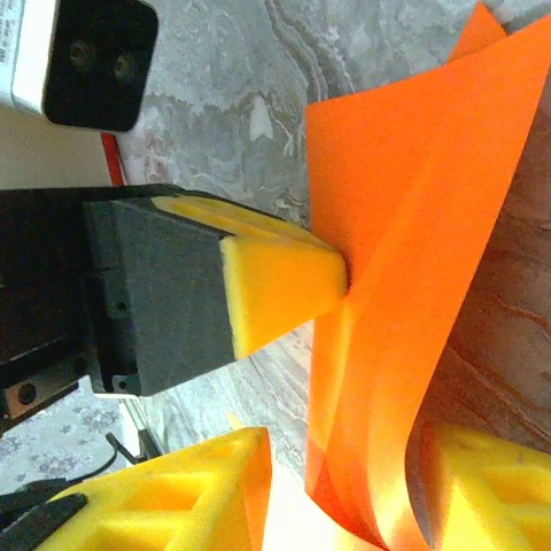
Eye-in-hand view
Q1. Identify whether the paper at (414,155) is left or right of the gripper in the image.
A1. right

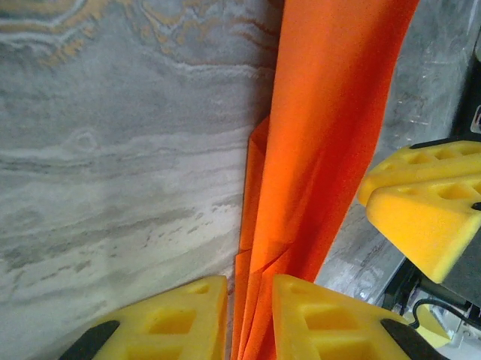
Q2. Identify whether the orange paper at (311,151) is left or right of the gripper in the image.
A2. right

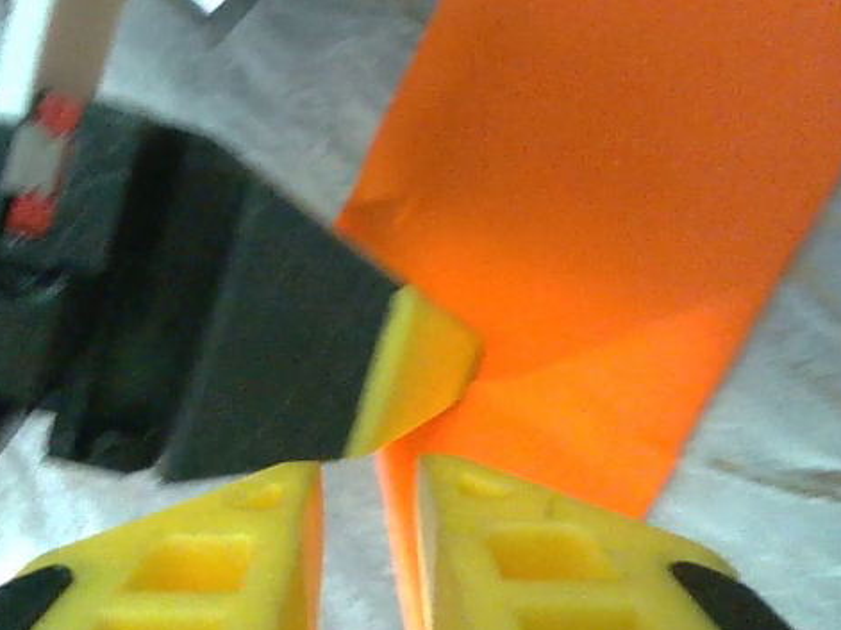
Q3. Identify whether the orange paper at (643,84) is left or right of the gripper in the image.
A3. right

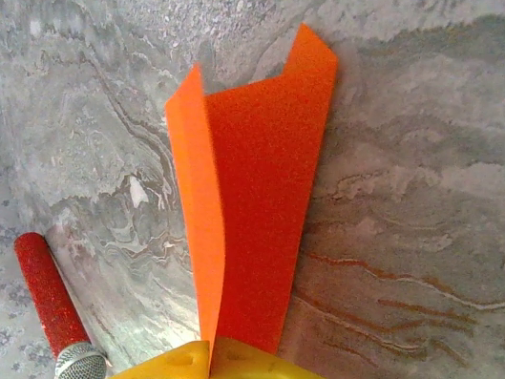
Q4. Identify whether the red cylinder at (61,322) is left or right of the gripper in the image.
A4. left

